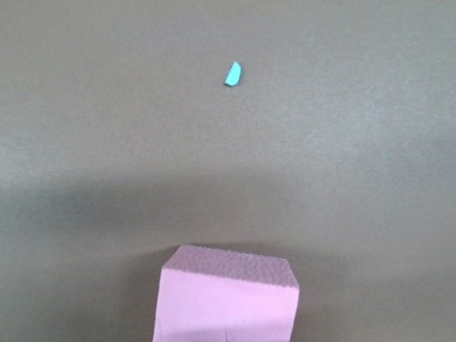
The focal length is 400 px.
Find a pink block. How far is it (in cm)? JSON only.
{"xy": [226, 307], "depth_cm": 17.6}
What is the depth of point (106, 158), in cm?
21.6
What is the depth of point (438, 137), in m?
0.220
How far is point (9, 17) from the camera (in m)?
0.203
